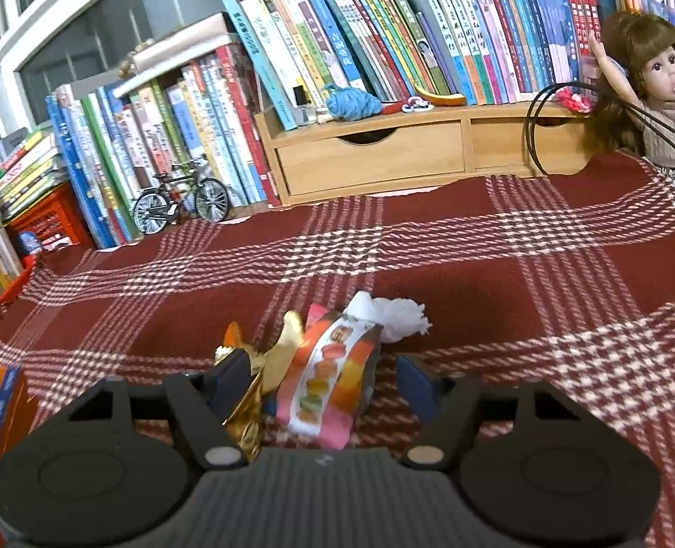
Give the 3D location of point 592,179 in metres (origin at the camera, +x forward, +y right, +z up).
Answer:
(0.310, 0.296, 0.108)

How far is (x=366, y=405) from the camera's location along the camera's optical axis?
0.595 feet

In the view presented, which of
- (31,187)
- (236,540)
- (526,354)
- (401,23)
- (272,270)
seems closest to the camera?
(236,540)

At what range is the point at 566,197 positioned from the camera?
310 mm

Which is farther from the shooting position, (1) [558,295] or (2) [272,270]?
(2) [272,270]

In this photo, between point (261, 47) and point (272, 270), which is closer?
point (272, 270)

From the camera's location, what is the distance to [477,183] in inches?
14.25

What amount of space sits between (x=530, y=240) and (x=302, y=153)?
0.954 ft

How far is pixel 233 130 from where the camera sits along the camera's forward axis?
43.1 cm

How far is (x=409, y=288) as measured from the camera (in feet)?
0.844

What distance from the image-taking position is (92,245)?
1.693ft

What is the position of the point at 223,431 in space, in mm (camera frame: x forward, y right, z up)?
(62, -23, -32)

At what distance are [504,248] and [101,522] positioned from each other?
0.302 m

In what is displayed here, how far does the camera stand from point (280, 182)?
17.67 inches

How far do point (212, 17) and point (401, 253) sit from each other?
0.404 meters

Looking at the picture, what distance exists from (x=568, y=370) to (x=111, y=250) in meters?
0.594

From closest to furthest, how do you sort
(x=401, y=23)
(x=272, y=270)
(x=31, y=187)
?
(x=272, y=270) < (x=401, y=23) < (x=31, y=187)

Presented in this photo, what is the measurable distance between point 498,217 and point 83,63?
97.1cm

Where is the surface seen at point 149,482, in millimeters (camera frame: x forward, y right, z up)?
(44, -31, -35)

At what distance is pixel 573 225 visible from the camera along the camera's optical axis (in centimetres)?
27.1

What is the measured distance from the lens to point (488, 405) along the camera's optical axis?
0.077 metres

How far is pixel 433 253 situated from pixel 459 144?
193mm
